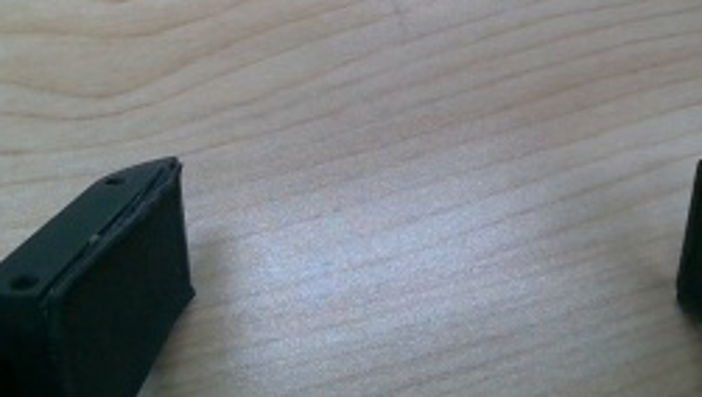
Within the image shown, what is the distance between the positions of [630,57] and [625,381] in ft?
0.211

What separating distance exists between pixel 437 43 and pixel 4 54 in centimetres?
8.9

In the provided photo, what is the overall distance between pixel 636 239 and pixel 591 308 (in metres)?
0.016

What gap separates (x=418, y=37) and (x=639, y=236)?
2.26 inches

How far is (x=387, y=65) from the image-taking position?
12.1 cm

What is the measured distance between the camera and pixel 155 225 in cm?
8.2

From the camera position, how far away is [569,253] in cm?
10.3

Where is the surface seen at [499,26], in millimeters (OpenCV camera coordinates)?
(31, -36, 124)

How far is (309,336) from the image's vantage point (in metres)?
0.100

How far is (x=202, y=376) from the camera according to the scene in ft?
0.322

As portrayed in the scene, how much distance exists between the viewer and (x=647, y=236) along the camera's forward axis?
0.104 meters

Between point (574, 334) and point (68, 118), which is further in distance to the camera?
point (68, 118)

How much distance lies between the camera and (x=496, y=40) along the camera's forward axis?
0.123m

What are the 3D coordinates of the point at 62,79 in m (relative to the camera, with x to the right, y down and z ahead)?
(-0.057, -0.024, 0.123)

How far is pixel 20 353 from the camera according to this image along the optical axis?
6.4cm

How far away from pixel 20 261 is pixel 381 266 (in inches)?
2.16

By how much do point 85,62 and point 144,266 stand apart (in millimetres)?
64

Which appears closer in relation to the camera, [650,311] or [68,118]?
[650,311]

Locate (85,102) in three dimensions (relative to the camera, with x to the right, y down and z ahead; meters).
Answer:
(-0.052, -0.019, 0.120)

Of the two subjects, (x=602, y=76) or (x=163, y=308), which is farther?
(x=602, y=76)

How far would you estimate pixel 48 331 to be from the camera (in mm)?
63
